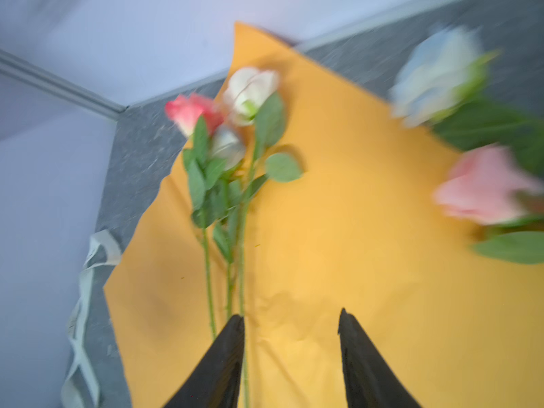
the spot at x=525, y=310 range from camera: 0.158 m.
depth to the spot at x=533, y=168: 0.162 m.
depth gap the spot at x=30, y=168 vs the spot at x=208, y=220: 0.214 m.
direct distance the spot at x=57, y=131–the spot at x=525, y=310: 0.831 m.
point-to-point distance the spot at x=410, y=268–the spot at x=208, y=220: 0.251 m.
farther from lens, the spot at x=458, y=248 or the spot at x=57, y=131: The spot at x=57, y=131.
the spot at x=30, y=168 to the spot at x=458, y=248 straight line: 0.775 m.
